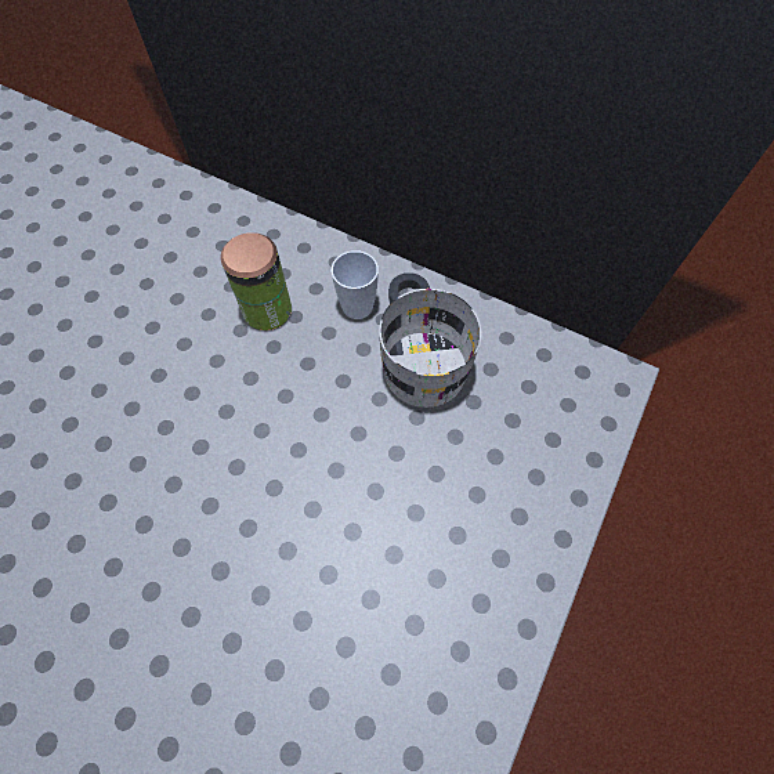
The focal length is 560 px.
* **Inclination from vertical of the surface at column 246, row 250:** 90 deg
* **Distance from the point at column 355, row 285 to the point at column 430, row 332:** 12 cm
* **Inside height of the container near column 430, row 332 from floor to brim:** 9 cm
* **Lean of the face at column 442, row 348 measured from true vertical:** 90 deg
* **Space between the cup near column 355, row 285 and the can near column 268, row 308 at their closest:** 6 cm
